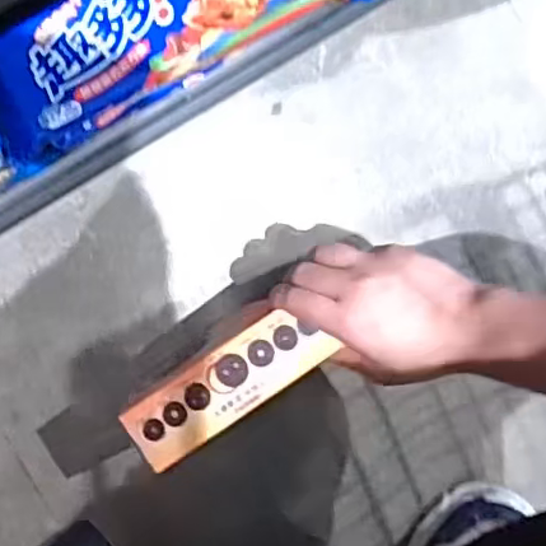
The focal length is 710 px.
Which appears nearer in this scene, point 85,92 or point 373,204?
point 85,92

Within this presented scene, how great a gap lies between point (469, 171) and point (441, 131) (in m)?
0.04

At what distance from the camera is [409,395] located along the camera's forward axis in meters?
0.68

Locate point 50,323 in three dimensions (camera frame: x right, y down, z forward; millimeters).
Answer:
(-200, 45, 625)

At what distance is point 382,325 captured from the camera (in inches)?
19.17

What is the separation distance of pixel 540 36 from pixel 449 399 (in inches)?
13.59

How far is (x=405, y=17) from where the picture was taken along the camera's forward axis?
657mm

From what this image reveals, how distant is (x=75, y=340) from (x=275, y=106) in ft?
0.91

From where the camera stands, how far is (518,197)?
68.4 cm

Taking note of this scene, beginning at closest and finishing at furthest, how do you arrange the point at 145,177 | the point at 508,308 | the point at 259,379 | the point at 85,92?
the point at 85,92 < the point at 508,308 < the point at 259,379 < the point at 145,177

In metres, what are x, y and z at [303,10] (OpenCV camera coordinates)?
(0.017, -0.149, 0.395)

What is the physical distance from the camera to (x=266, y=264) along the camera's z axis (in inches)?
25.50

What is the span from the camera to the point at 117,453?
63.6cm

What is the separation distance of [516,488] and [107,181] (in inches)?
18.12

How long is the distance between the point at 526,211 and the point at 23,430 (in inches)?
19.56

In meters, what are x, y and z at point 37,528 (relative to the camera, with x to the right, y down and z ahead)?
(-0.209, 0.224, 0.634)

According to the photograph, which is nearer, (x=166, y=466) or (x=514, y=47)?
(x=166, y=466)

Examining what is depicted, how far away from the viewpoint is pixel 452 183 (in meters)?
0.68

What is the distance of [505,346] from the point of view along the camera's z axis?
467mm

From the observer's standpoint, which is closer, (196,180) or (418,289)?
(418,289)

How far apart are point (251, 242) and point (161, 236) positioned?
0.270ft

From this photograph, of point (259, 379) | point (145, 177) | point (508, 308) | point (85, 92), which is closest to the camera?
point (85, 92)

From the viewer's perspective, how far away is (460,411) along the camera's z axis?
2.255 ft
